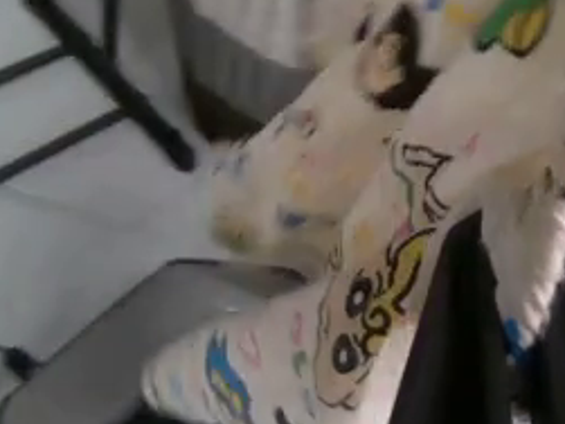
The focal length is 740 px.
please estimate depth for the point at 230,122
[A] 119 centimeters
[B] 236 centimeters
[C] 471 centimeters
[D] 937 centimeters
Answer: [A]
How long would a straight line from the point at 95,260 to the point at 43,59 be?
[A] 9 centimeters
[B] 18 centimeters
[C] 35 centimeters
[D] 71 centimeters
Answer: [C]
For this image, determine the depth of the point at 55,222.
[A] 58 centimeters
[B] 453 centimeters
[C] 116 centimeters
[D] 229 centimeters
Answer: [C]
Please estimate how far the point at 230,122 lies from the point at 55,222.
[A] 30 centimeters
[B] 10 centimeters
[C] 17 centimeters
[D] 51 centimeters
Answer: [A]
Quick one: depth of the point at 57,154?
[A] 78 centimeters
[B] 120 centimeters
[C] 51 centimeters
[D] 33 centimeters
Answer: [B]
